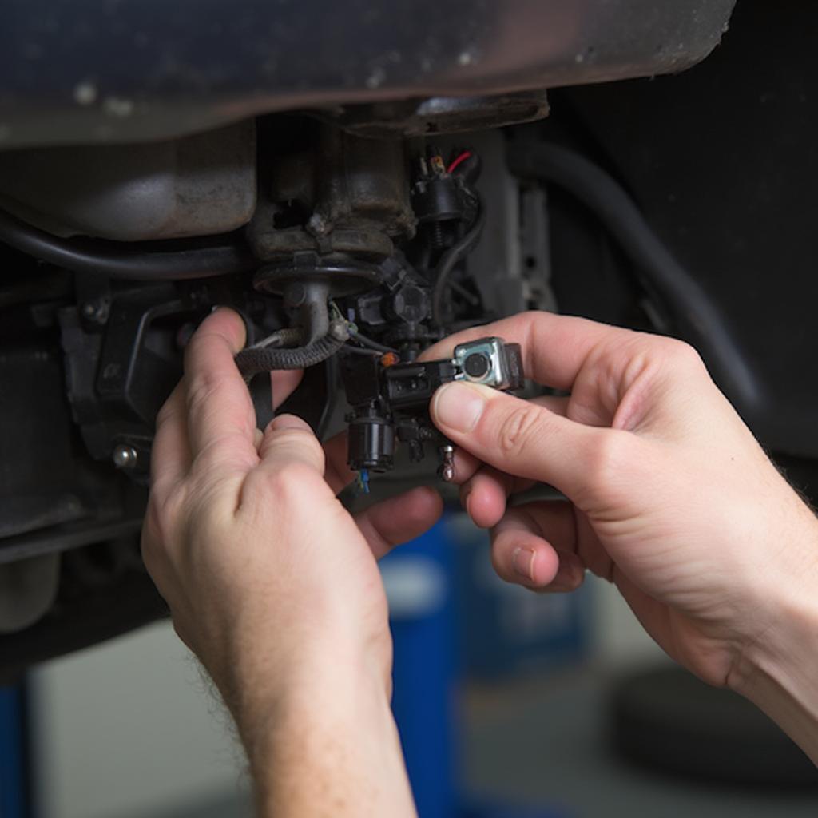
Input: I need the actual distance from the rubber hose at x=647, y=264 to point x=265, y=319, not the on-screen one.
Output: 8.7 in
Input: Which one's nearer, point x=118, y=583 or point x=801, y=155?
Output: Point x=801, y=155
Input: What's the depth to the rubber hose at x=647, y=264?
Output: 37.5 in
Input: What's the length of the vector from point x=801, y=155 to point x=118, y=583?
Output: 21.7 in
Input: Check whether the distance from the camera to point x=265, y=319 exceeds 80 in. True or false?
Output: False
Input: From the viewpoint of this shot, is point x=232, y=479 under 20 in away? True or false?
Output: False
